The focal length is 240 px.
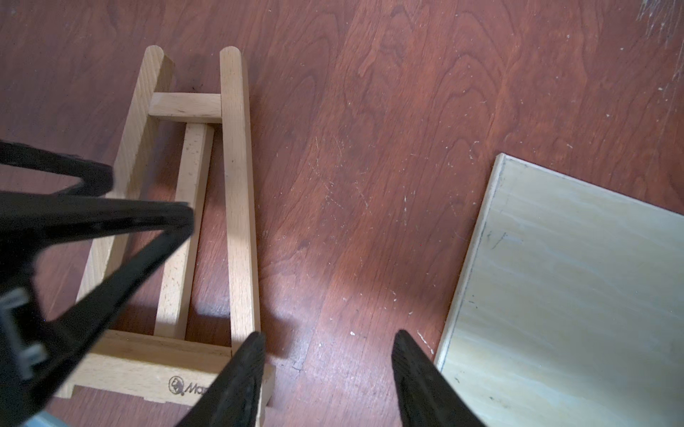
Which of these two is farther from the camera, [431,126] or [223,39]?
[223,39]

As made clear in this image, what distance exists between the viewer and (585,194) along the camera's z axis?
19.7 centimetres

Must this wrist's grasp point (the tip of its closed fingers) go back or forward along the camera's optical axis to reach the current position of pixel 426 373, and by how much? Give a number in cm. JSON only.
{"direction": "back", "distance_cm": 2.5}

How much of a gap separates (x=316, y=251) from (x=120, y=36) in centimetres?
28.6

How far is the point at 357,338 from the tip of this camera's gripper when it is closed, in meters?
0.11

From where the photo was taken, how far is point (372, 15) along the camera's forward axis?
0.23 m

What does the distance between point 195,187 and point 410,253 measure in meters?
0.19

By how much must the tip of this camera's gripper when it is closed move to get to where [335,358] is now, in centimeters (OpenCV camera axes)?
(0.3, 6.1, 9.8)

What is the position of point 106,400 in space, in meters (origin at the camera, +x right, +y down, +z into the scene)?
(-0.185, 0.147, 0.198)

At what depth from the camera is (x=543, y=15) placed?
8.76 inches

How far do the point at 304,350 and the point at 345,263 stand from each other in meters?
0.07

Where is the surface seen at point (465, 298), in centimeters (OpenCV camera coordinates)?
(10.7, 6.5, 19.0)

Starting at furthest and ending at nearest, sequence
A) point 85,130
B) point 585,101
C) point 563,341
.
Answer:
point 85,130 > point 585,101 > point 563,341

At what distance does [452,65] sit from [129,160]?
0.29 meters

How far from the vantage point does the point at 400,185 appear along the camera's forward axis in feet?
0.68

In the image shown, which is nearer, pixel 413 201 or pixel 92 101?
pixel 413 201

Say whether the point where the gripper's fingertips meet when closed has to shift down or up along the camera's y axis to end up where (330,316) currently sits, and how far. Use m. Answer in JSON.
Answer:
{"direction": "down", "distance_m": 0.031}

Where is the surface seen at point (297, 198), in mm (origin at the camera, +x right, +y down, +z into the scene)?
(-29, -9, 212)

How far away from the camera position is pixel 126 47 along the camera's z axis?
24.2 cm

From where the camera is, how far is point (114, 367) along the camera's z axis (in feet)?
0.53

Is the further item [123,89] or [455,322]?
[123,89]

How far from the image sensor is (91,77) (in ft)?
0.79

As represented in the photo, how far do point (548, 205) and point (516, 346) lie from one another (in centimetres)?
10.8

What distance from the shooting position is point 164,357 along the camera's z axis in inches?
6.59

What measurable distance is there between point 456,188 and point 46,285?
0.37 metres

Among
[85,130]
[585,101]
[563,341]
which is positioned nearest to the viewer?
[563,341]

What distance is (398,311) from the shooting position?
0.638 ft
